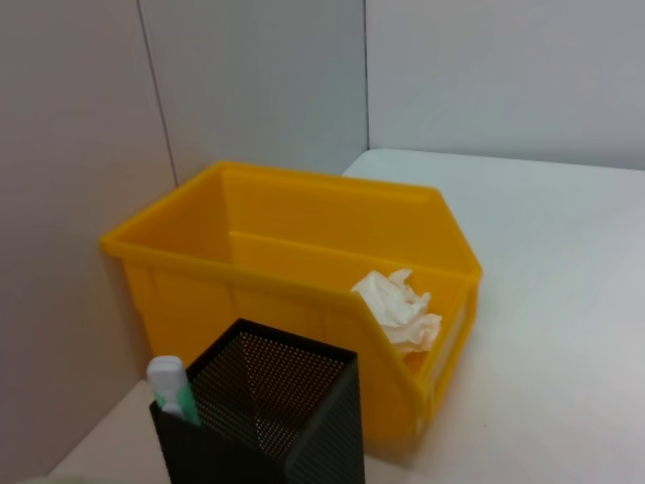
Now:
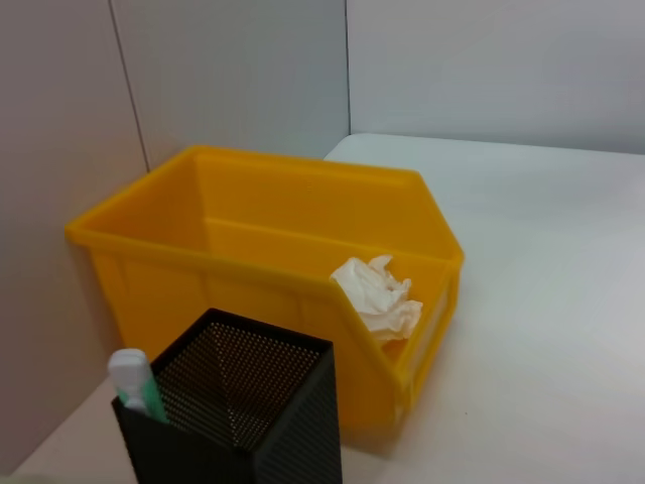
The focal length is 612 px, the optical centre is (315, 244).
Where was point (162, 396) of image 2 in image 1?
[195, 402]
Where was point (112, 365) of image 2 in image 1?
[151, 371]
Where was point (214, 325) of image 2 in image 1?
[242, 334]
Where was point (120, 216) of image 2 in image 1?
[151, 229]
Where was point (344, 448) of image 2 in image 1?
[367, 456]
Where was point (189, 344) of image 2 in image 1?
[220, 353]
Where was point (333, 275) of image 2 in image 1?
[354, 288]
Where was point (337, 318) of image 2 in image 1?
[360, 329]
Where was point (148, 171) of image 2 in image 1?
[177, 186]
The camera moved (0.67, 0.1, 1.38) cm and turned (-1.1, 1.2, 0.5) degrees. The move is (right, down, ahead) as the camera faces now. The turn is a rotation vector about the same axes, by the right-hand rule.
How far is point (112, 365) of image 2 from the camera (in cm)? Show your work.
Match in image 1: (151, 371)
Lens distortion: small
With the camera's turn undone = (151, 371) rotated by (1.1, -1.2, -0.5) degrees = (139, 361)
Disparity in x = 139 - 112 = 27 px
Pixels from centre = 139 - 315 = -176 px
Depth = (focal length * move right - pixels from centre * move ahead) / disparity = (612 * 0.67 - (-176) * 1.38) / 27 = (410.04 - (-242.88)) / 27 = 652.92 / 27 = 24.2 cm
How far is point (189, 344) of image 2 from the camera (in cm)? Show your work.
Match in image 1: (220, 353)
Lens distortion: small
With the camera's turn undone = (220, 353) rotated by (1.1, -1.2, -0.5) degrees = (208, 342)
Disparity in x = 208 - 189 = 19 px
Pixels from centre = 208 - 315 = -107 px
Depth = (focal length * move right - pixels from centre * move ahead) / disparity = (612 * 0.67 - (-107) * 1.38) / 19 = (410.04 - (-147.66)) / 19 = 557.7 / 19 = 29.4 cm
